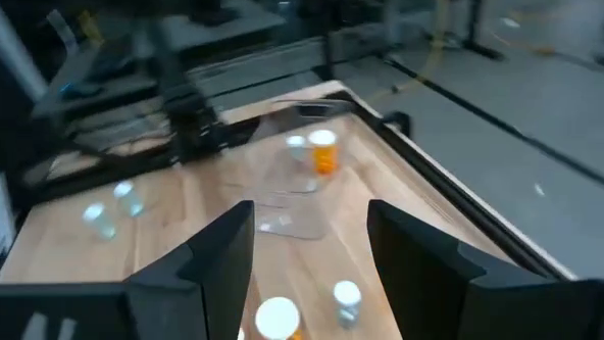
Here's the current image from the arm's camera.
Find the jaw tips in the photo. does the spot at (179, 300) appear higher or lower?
The spot at (179, 300) is lower in the photo.
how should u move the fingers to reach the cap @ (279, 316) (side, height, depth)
Travel 0.7 inches left, 8.7 inches down and 6.5 inches forward.
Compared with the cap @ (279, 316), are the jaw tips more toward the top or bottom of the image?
The jaw tips are nearer the top of the image than the cap @ (279, 316).
